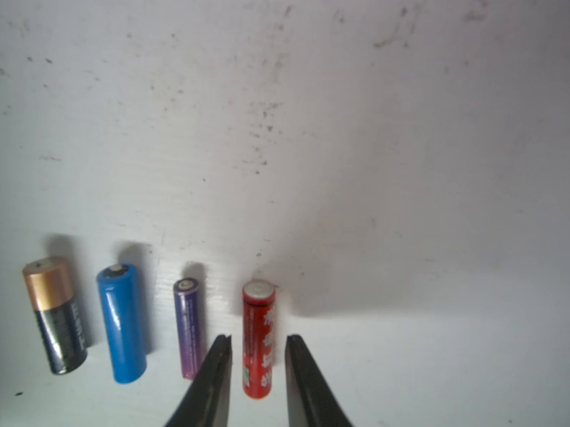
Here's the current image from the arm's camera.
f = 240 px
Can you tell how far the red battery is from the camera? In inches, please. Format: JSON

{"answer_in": 3.6}

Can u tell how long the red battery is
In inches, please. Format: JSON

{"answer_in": 2.0}

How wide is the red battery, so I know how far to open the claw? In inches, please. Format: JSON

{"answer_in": 0.5}

